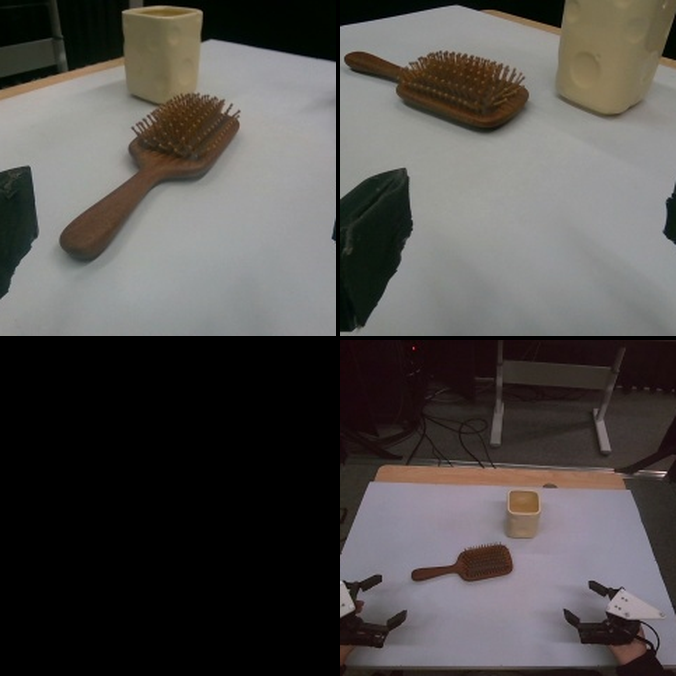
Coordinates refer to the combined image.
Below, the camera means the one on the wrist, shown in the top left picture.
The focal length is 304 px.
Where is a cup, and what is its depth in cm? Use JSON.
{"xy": [163, 51], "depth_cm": 35.9}
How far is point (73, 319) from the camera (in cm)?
16.6
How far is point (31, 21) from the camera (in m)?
1.737
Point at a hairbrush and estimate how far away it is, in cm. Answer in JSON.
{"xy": [168, 160], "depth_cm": 26.5}
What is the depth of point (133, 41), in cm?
37.7
